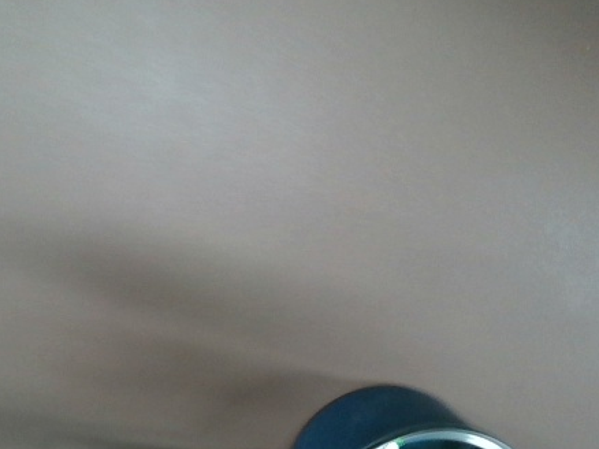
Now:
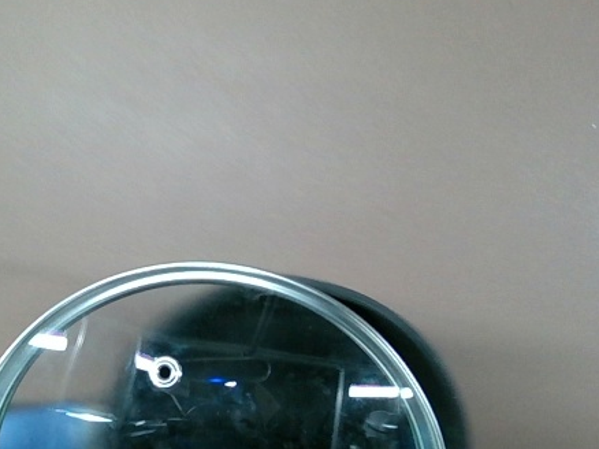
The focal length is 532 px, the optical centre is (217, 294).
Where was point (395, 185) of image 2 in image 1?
[496, 335]
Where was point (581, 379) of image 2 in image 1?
out of view
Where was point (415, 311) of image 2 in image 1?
[487, 421]
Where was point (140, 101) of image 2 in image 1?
[334, 245]
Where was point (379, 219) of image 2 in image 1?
[480, 357]
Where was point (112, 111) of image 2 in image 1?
[312, 248]
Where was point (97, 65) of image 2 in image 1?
[309, 211]
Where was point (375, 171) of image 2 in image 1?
[485, 324]
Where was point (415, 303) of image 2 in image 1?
[488, 416]
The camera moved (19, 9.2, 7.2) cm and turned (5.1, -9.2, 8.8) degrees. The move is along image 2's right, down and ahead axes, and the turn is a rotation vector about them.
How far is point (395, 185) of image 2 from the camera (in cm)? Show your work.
Match in image 1: (496, 335)
Lens distortion: small
Without the rotation = (496, 335) rotated by (-5.1, 9.2, -8.8) degrees = (626, 335)
Shift in x = 626 - 395 = 231 px
Pixels from centre = 626 - 217 = 409 px
Depth = (focal length * move right - pixels from centre * move ahead) / shift = (532 * 19 - 409 * 7.2) / 231 = (10108 - 2944.8) / 231 = 7163.2 / 231 = 31.0 cm
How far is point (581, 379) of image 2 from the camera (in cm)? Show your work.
Match in image 1: out of view, so can't triangulate
Depth by eye ≈ 31.5 cm
